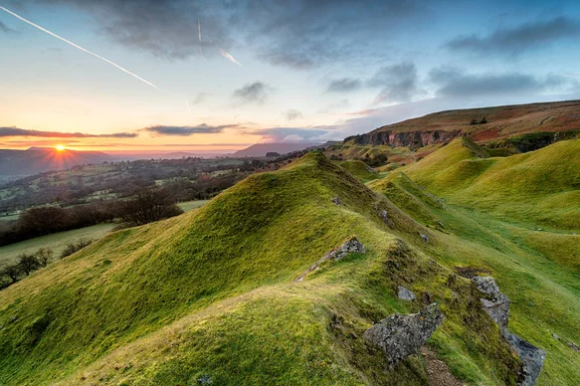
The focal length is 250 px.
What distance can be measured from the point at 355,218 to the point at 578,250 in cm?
3603

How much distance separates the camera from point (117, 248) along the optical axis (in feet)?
105

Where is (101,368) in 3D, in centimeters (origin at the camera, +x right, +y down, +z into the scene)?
(-732, 685, 969)

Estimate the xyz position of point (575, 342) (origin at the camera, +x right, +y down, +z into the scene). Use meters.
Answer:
(22.27, 11.72, 20.00)

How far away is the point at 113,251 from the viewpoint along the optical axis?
31270 millimetres

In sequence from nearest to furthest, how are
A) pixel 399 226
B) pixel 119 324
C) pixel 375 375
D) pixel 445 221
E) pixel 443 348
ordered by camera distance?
pixel 375 375
pixel 443 348
pixel 119 324
pixel 399 226
pixel 445 221

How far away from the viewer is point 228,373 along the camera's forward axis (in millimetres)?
7972

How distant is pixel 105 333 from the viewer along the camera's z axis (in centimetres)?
1753

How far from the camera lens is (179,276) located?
19.2 meters

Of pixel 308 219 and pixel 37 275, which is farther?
pixel 37 275

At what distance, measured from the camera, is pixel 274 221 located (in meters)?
22.0

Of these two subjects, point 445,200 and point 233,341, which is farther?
point 445,200

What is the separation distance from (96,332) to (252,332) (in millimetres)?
16303

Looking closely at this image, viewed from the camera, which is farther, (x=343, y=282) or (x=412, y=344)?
(x=343, y=282)

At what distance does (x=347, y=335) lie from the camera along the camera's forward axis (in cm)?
911

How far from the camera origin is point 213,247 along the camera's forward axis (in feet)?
67.5

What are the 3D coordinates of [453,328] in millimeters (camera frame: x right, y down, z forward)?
(8243, 6892, 12877)

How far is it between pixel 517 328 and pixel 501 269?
9.58 m

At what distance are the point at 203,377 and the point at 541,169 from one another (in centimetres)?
8141

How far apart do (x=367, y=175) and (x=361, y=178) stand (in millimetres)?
4423

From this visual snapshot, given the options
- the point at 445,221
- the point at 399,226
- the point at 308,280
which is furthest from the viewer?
the point at 445,221

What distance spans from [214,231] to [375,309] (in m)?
14.9

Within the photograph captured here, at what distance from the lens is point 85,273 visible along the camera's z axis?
2582 centimetres
